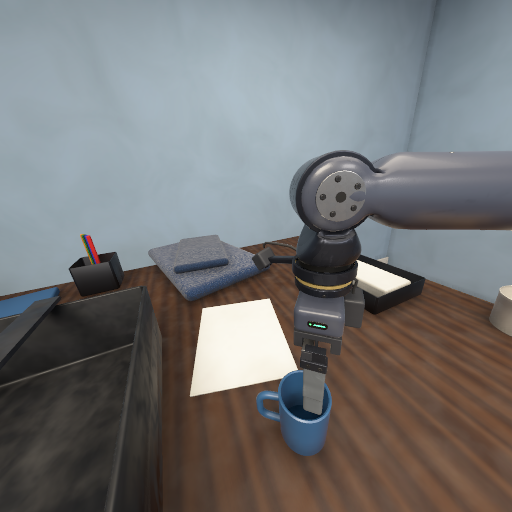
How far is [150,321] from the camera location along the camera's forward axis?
0.42 meters

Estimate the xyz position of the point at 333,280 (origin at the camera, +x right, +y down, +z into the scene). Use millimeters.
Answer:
(75, 24, 193)

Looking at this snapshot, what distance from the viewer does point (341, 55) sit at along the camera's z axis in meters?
1.45

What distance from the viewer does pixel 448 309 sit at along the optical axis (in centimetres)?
56.4

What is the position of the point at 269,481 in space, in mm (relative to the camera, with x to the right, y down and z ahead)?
(18, 305, 269)

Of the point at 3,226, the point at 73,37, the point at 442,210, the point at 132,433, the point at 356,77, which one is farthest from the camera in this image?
the point at 356,77

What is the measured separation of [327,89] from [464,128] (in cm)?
120.1

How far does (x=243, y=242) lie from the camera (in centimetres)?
160.3

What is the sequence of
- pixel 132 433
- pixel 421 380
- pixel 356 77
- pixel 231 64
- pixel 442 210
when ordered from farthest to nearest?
pixel 356 77 > pixel 231 64 > pixel 421 380 > pixel 132 433 > pixel 442 210

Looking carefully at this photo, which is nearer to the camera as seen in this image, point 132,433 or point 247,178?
point 132,433

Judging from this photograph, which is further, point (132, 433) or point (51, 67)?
point (51, 67)

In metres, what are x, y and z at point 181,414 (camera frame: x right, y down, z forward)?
(-0.132, 0.282, 0.353)

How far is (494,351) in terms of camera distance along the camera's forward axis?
431 mm

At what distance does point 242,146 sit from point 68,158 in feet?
3.21

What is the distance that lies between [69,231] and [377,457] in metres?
1.56

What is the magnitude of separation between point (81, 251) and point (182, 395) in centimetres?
123.9

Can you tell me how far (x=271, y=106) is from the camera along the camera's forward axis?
1.36m

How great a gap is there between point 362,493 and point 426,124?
2.64m

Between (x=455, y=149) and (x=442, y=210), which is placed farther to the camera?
(x=455, y=149)

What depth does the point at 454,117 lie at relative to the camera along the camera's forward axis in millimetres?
1669

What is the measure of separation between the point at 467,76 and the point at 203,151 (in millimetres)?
2146

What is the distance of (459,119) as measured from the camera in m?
1.65

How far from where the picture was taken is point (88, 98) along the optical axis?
99.7 cm
